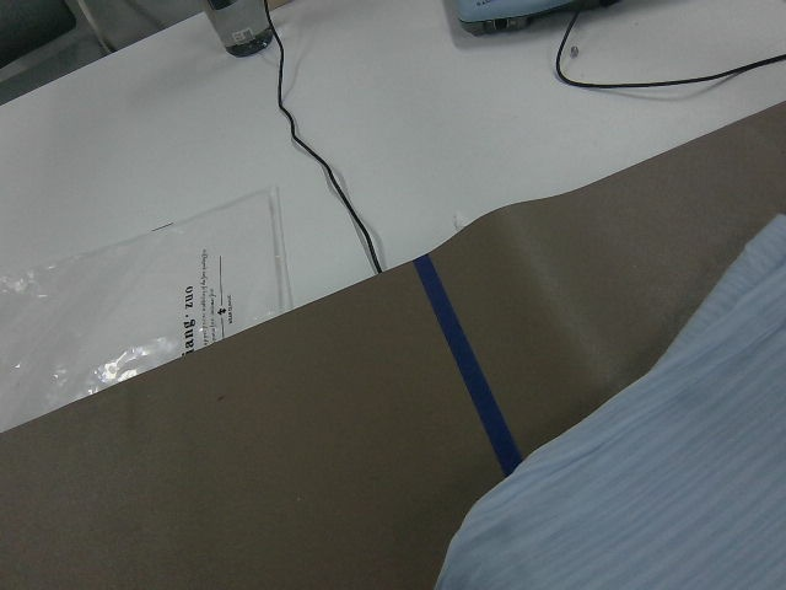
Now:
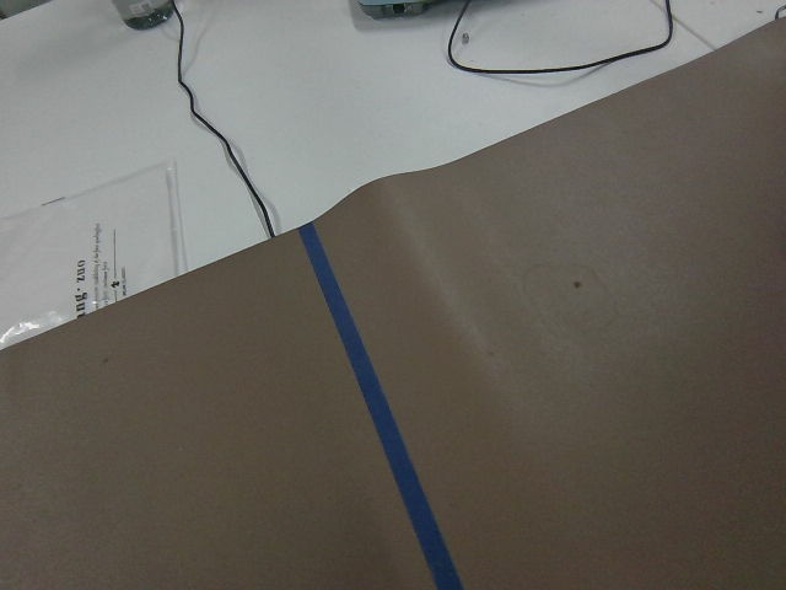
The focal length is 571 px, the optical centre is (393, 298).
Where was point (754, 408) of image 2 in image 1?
out of view
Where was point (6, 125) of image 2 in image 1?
[118, 154]
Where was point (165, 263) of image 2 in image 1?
[270, 291]
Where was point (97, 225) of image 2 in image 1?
[204, 251]
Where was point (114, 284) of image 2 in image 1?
[221, 311]
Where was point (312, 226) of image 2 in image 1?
[428, 259]
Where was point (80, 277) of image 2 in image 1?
[188, 303]
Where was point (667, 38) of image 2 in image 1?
out of view
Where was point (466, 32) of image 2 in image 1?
[574, 45]
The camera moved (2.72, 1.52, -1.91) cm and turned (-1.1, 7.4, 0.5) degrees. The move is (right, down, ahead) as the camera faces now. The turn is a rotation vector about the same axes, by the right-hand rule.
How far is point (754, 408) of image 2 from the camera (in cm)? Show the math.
Same point in image 1: out of view, so can't triangulate
Depth ≈ 25.4 cm
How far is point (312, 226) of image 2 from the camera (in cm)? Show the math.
Same point in image 1: (428, 259)
Lens distortion: small
Without the rotation = (428, 259) rotated by (1.1, -7.4, -0.5) degrees = (354, 248)
Parallax in x = 354 − 312 = 42 px
Pixels from centre = 354 − 393 = -39 px
Depth = (focal length × move right − pixels from centre × move ahead) ÷ parallax = (571 × 2.72 − (-39) × (-1.91)) ÷ 42 = (1553.12 − 74.49) ÷ 42 = 1478.63 ÷ 42 = 35.2 cm
